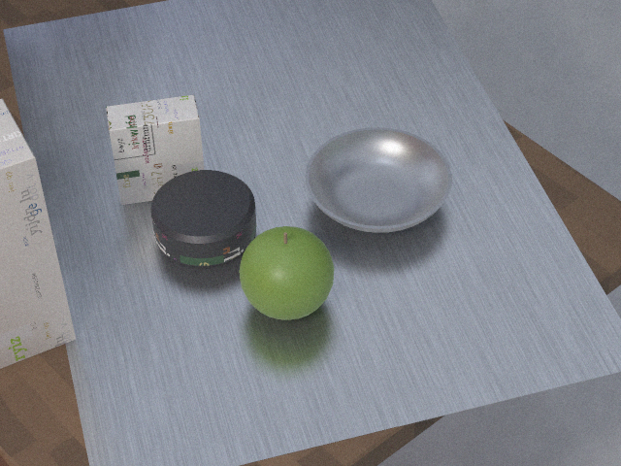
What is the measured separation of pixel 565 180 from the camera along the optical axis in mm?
1116

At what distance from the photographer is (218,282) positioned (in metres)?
1.038

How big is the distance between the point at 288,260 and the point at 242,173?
7.14 inches

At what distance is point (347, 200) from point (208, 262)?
0.136m

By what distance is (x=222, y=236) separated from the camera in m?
1.027

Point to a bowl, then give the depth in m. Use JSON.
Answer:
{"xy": [378, 179], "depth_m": 1.112}

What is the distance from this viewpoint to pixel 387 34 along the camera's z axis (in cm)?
125.9

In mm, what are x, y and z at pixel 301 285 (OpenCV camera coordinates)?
(-7, 39, 965)

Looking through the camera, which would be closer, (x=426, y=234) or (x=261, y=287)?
(x=261, y=287)

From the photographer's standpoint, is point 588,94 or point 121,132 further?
point 588,94

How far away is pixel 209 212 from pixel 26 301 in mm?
173

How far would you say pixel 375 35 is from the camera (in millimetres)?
1258

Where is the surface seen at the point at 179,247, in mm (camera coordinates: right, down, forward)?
(-104, 11, 1032)

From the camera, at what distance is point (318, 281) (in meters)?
0.972

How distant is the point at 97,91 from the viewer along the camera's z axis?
120.4cm

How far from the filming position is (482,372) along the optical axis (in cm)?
97.2

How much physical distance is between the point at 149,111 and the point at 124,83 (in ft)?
0.558

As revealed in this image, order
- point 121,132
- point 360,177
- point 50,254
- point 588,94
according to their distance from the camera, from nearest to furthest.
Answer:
point 50,254 → point 121,132 → point 360,177 → point 588,94
